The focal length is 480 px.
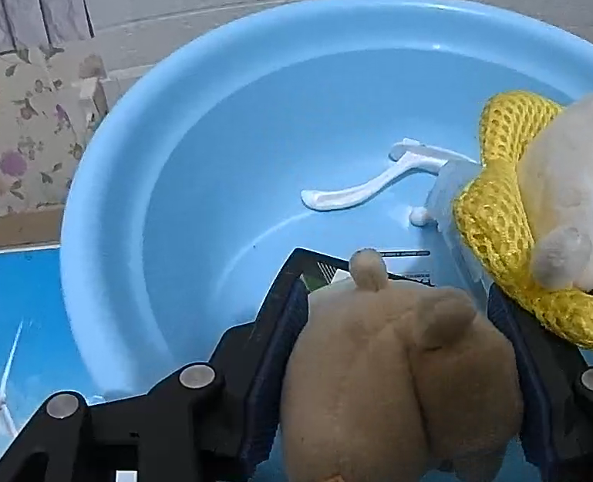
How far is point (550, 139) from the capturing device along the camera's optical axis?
0.10m

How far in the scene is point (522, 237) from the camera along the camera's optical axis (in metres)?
0.10

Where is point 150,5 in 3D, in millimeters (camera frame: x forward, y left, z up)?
(601, 225, 324)

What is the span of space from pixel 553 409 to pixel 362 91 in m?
0.20

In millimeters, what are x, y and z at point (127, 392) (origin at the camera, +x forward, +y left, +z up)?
(107, 42, -37)

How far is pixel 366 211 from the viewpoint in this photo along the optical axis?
0.25 metres

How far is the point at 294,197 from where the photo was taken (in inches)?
9.85

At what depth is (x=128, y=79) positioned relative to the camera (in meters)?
0.69

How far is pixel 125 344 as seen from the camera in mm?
119

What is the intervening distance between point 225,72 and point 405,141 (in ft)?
0.35

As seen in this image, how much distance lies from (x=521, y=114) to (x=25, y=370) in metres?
0.25

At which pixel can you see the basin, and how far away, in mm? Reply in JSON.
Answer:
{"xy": [146, 180], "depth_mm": 179}

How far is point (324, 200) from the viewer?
0.25m

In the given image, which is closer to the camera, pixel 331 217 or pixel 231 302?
pixel 231 302

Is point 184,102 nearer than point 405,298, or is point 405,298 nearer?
point 405,298

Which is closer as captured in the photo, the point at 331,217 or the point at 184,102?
the point at 184,102

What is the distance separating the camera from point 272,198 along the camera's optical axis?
243 mm

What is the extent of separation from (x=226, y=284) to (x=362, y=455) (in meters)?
0.15
